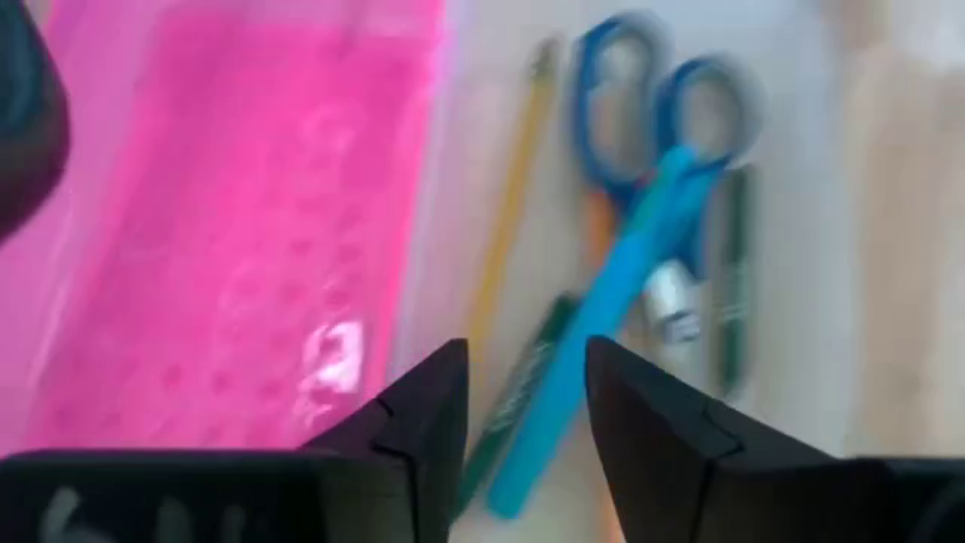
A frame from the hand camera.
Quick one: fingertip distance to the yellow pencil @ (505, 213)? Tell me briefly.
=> Around 83 millimetres to the yellow pencil @ (505, 213).
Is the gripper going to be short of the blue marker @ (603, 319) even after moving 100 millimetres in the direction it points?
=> No.
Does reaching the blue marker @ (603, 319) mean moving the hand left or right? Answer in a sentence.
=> For the blue marker @ (603, 319), it's right.
